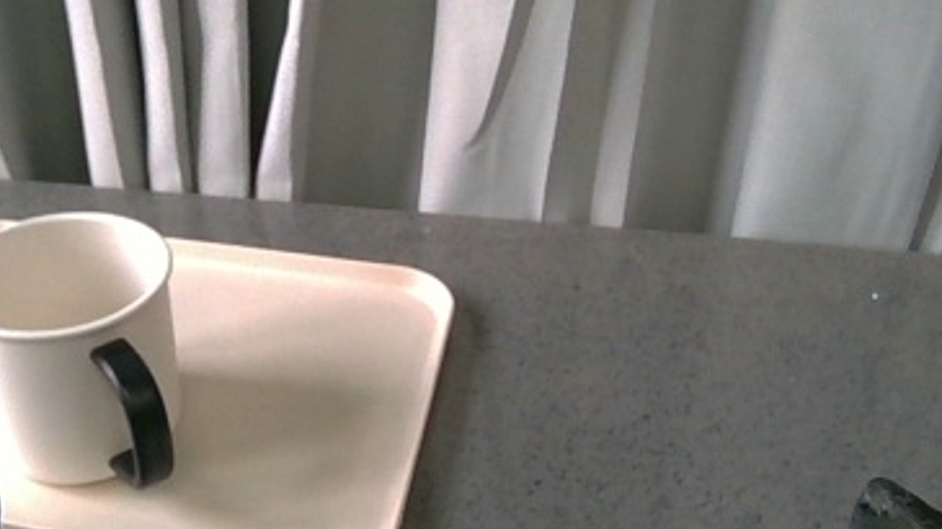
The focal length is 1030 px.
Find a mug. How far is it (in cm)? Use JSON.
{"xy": [58, 300], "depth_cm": 46.1}
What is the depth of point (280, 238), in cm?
62.7
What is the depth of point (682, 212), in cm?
63.4
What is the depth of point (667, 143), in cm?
60.7
